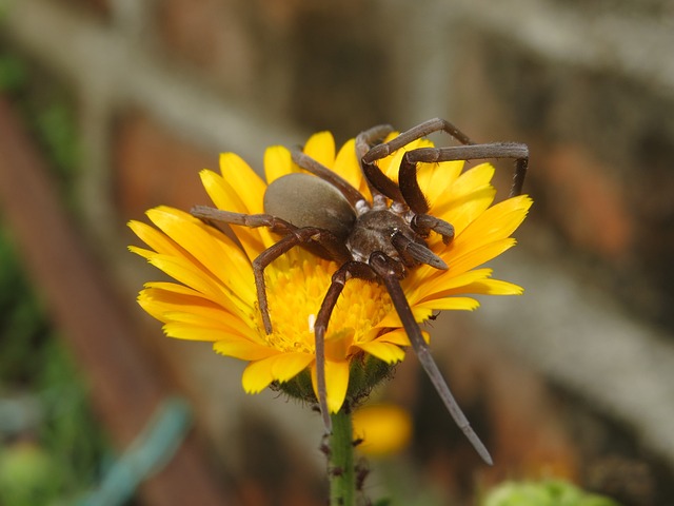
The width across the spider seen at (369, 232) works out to 4 centimetres.
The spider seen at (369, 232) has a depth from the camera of 19 centimetres.
